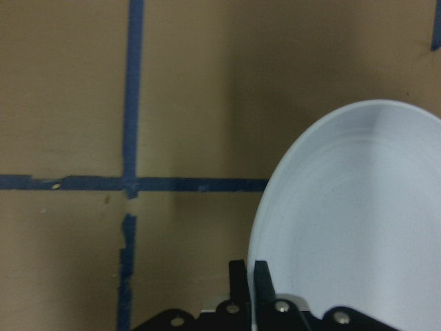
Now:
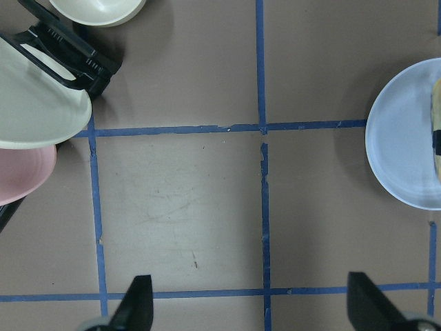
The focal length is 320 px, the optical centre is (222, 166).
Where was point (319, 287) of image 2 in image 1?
out of view
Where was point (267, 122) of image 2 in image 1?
[138, 175]
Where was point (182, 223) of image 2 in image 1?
out of view
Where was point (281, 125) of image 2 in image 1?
[166, 183]
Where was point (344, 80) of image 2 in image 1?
[285, 109]
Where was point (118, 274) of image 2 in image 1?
out of view
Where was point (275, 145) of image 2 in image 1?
[153, 218]
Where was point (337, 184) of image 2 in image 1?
hidden
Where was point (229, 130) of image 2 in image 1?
[56, 187]
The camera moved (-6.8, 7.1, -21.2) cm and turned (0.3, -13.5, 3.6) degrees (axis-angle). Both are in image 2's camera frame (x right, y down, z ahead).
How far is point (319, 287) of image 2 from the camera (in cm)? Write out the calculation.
Same point in image 1: out of view, so can't triangulate
Depth by eye ≈ 47.1 cm
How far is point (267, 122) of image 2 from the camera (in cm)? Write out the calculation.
Same point in image 1: (138, 175)
Lens distortion: small
With the camera's turn undone = (138, 175) rotated by (-0.3, 13.5, -3.6) degrees = (216, 179)
Shift in y = 179 - 122 = 57 px
Pixels from centre = 179 - 166 = 13 px
Depth = (focal length * move down - pixels from centre * move ahead) / shift = (320 * 7.1 - 13 * (-21.2)) / 57 = (2272 - (-275.6)) / 57 = 2547.6 / 57 = 44.7 cm
